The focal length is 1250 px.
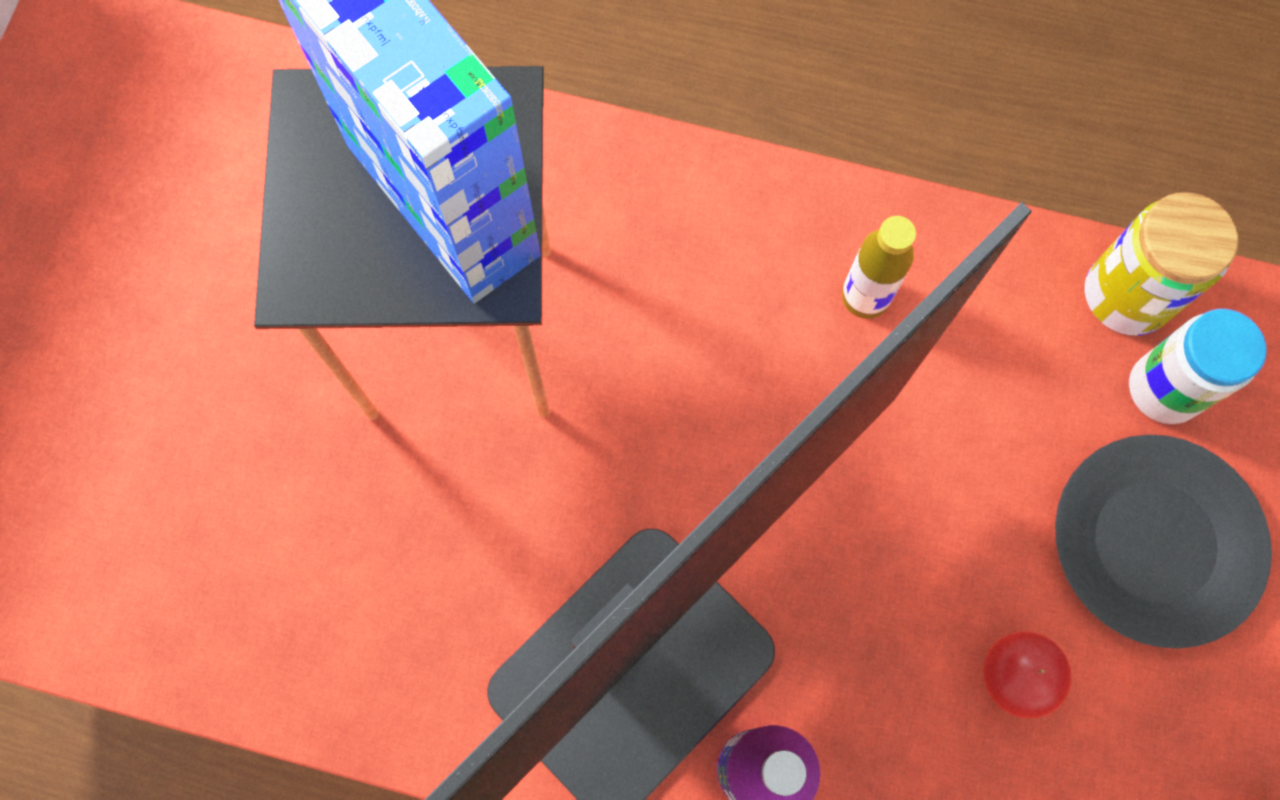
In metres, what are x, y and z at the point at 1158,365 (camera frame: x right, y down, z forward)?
(0.462, -0.031, 1.114)

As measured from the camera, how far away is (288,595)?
112.9cm

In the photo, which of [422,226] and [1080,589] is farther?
[1080,589]

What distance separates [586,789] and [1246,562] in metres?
0.62

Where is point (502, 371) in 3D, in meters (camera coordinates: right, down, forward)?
(-0.131, -0.027, 1.187)

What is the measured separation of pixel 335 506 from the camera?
1151 millimetres

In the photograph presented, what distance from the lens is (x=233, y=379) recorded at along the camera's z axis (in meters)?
1.18

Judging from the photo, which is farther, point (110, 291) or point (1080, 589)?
point (110, 291)

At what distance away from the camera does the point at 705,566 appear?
771 mm

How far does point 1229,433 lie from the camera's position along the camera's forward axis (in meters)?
1.17

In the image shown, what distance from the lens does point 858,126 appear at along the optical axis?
7.144ft

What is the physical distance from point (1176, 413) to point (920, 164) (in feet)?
3.62

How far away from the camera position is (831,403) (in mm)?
655

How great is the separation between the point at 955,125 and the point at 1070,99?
21.2 cm

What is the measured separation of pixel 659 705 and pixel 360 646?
27.2 centimetres

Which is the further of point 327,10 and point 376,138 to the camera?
point 376,138

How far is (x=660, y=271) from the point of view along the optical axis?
121.6 cm

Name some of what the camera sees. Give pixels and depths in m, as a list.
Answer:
- plate (1163, 541): 1.141 m
- bottle (879, 268): 1.094 m
